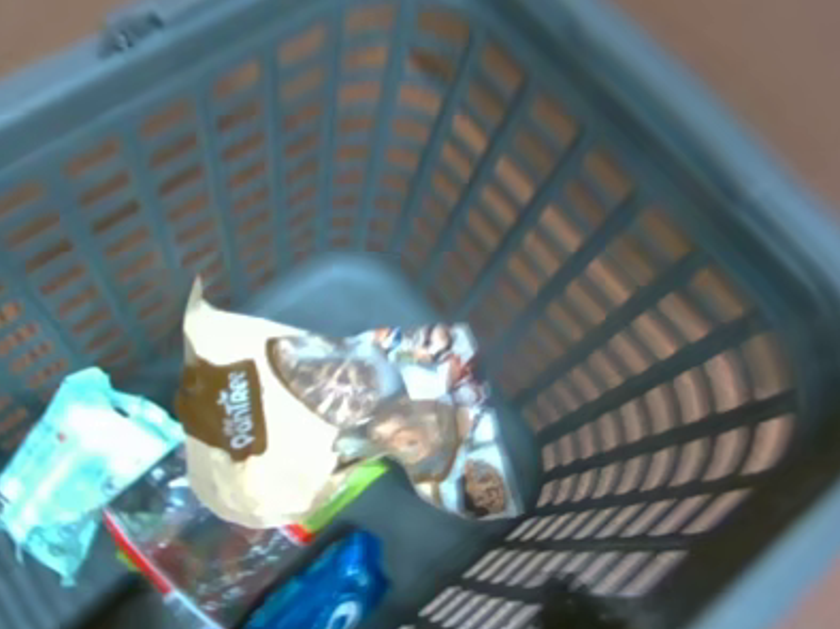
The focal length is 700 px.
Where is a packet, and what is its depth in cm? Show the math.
Pixel: (103, 436)
Endpoints: (17, 546), (133, 396)
Span in the image = √((133 - 17)² + (546 - 396)²) = 190 px
Actual span ≈ 11.0 cm
Depth = focal length × actual span / span in the image = 700 × 11.0 / 190 = 40.5 cm
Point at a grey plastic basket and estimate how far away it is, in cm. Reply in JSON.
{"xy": [391, 150], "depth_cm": 39.3}
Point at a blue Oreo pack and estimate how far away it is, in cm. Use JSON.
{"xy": [320, 604], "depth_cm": 39.9}
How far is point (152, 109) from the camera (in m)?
0.285
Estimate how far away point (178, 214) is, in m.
0.352
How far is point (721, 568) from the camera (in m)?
0.221
